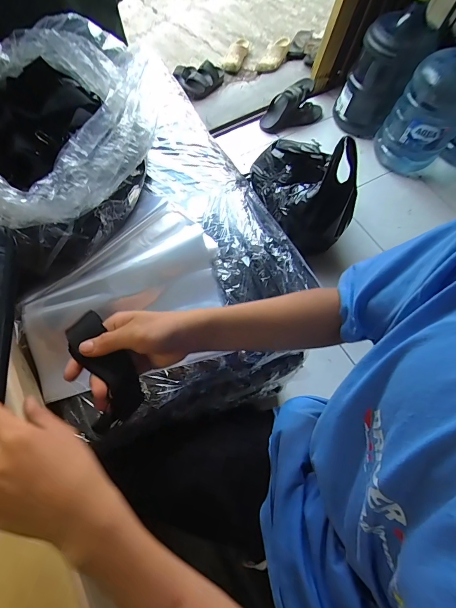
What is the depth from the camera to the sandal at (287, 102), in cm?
151.5
